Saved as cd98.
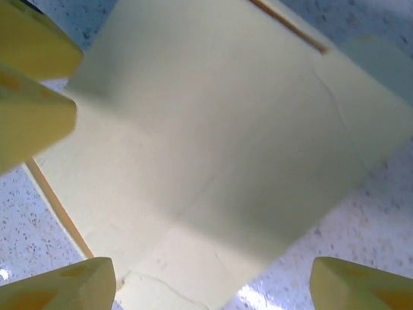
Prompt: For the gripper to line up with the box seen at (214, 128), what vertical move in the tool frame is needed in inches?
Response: up 1.1

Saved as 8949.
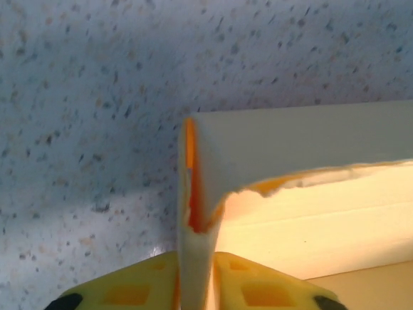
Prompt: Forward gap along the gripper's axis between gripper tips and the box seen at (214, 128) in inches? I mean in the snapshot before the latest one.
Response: 2.0

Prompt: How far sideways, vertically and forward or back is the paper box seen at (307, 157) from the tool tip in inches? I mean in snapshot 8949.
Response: right 1.1, then up 1.6, then back 0.1

